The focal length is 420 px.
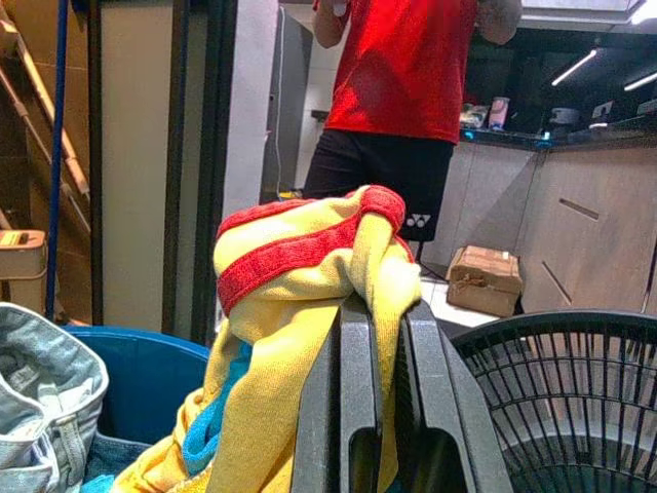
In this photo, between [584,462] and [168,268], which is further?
[168,268]

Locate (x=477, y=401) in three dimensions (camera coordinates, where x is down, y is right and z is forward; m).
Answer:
(0.028, 0.026, 0.072)

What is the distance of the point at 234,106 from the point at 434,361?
1.08m

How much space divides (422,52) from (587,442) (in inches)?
35.49

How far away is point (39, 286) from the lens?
44.57 inches

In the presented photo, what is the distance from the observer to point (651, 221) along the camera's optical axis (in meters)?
0.77

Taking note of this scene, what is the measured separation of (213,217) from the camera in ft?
3.51

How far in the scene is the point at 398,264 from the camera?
9.9 cm

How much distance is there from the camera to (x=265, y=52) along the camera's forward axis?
1.14 meters

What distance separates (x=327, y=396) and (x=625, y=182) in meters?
1.12

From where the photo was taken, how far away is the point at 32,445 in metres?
0.26

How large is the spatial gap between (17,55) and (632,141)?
1.63 metres

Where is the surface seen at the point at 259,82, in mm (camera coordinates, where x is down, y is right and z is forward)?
(-438, -192, 1144)

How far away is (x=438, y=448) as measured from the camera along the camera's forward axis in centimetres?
6.8

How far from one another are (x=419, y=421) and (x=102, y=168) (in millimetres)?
1168

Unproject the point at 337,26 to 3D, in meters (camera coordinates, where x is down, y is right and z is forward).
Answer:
(-0.549, 0.022, 1.054)

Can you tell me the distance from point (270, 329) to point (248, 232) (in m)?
0.03

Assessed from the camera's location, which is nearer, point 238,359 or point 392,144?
point 238,359

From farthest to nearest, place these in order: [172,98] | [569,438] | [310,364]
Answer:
[172,98]
[569,438]
[310,364]

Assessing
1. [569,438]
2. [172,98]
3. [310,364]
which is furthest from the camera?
[172,98]

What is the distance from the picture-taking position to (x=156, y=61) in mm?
910

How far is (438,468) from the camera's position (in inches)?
2.68

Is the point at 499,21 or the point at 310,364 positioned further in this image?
the point at 499,21
